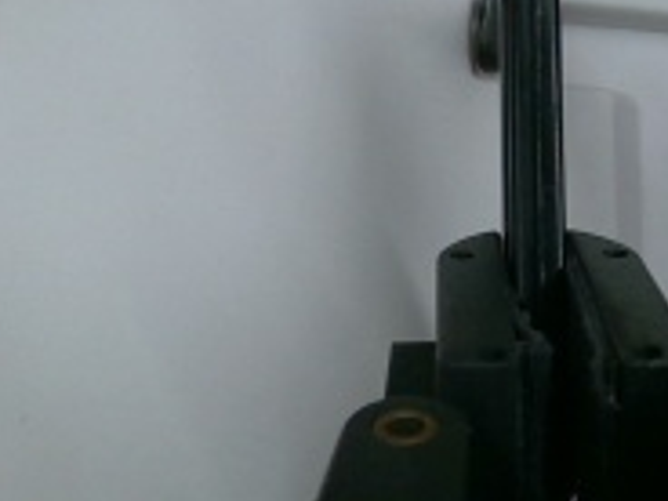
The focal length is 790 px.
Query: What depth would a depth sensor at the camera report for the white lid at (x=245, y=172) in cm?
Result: 13.8 cm.
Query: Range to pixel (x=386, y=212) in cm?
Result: 13.9 cm.
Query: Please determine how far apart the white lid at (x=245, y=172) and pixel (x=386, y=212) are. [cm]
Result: 2.5 cm.
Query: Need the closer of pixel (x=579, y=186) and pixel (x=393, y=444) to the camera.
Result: Pixel (x=393, y=444).
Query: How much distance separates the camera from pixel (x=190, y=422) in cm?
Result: 13.2 cm.
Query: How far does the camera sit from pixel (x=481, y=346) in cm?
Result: 7.7 cm.
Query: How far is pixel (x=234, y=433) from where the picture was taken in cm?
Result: 13.2 cm.
